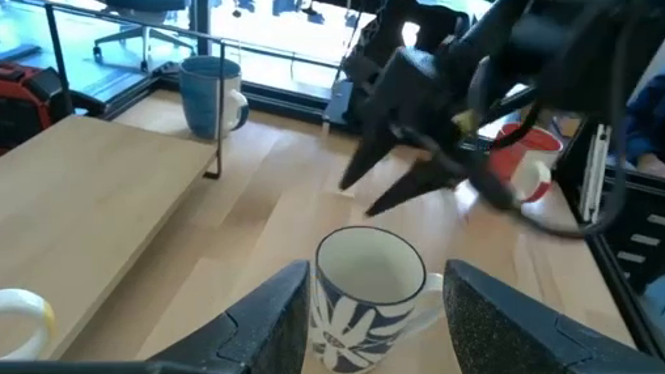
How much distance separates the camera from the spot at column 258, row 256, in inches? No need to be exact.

18 inches.

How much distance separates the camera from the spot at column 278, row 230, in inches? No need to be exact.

20 inches.

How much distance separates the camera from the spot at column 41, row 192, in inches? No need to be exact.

16 inches.

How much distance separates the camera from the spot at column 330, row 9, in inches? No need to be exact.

46 inches.

